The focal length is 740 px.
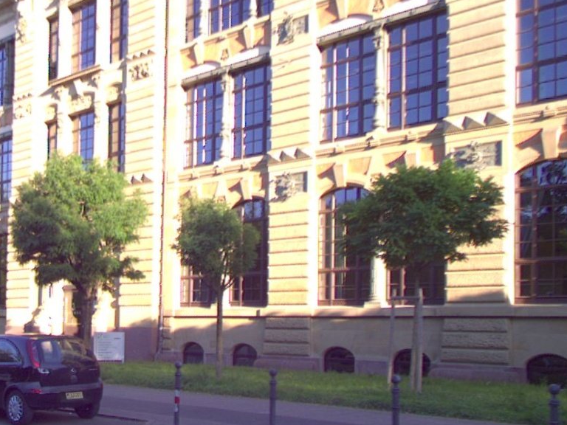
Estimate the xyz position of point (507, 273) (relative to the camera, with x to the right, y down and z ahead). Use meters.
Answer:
(5.48, 1.56, 20.24)

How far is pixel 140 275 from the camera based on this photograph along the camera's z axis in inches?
881

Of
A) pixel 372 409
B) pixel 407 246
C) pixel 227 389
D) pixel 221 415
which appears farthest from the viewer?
pixel 227 389

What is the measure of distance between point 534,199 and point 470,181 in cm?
614

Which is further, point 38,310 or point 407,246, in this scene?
point 38,310

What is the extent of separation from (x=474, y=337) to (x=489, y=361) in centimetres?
69

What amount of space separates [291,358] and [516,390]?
26.8 feet

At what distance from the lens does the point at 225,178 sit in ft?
84.5

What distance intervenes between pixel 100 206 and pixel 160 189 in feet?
22.8

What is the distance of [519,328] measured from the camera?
1991 centimetres

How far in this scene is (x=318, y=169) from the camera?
23.8 metres

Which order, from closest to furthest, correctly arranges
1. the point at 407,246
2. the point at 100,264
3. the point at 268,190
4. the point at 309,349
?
the point at 407,246
the point at 100,264
the point at 309,349
the point at 268,190

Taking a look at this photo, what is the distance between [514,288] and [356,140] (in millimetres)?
6025

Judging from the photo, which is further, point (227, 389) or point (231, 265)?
point (231, 265)

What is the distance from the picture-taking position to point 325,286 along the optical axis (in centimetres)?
2340

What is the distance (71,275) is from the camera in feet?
66.1

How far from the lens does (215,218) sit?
1743 centimetres

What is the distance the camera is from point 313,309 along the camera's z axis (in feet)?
75.2

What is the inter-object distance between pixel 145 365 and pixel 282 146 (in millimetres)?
8056

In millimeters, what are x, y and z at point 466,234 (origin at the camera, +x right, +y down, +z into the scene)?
(3341, 450, 15087)

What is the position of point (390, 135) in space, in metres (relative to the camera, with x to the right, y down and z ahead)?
(2.87, -2.08, 22.48)

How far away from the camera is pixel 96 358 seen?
11.8 meters

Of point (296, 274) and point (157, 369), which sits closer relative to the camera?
point (157, 369)
